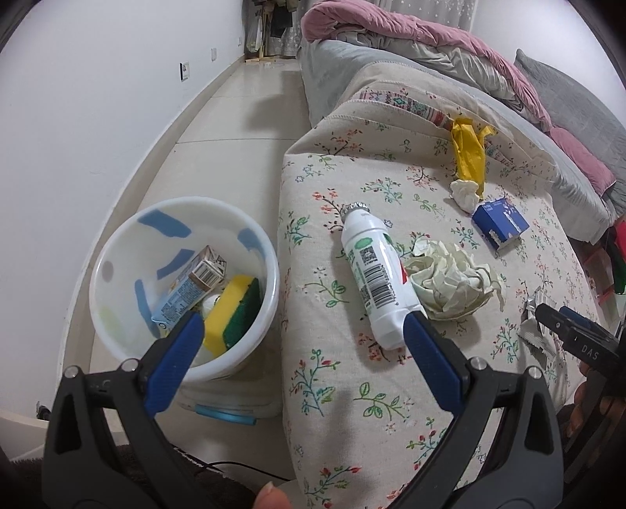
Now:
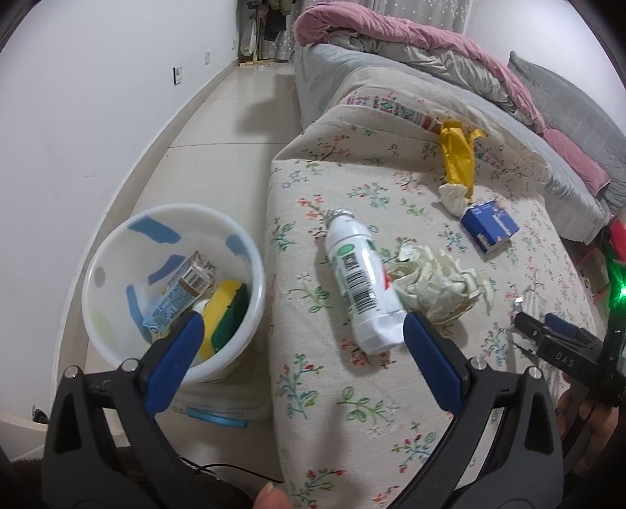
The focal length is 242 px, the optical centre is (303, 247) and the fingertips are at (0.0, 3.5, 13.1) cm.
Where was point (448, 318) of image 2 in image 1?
[462, 313]
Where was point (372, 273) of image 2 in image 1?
[390, 267]
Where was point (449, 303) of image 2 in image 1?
[465, 298]
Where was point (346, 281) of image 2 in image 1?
[364, 275]
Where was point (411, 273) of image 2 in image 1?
[427, 268]
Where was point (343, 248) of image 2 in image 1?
[361, 241]
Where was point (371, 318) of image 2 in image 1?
[390, 312]
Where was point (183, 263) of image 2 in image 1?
[193, 257]
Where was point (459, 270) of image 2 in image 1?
[473, 266]
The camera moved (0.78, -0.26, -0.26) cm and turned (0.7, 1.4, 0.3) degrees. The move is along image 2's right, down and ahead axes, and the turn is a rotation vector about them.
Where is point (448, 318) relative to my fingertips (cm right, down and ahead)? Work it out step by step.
In image 1: (462, 313)
Lens distortion: too large to triangulate
Depth ≈ 15.5 cm
Right of the camera ≈ 11.1 cm
Down from the camera ≈ 5.4 cm
Offset = (right, down, depth) − fingertips = (11.1, 5.4, 15.5) − (0.0, 3.5, 13.1) = (11.1, 1.9, 2.4) cm
Is that point where the fingertips would close? no
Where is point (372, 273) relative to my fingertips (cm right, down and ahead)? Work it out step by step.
In image 1: (390, 267)
Lens distortion: too large to triangulate
Depth ≈ 15.6 cm
Right of the camera ≈ 4.6 cm
Down from the camera ≈ 1.8 cm
Offset = (right, down, depth) − fingertips = (4.6, 1.8, 15.6) − (0.0, 3.5, 13.1) = (4.6, -1.7, 2.5) cm
Is that point where the fingertips would close? no
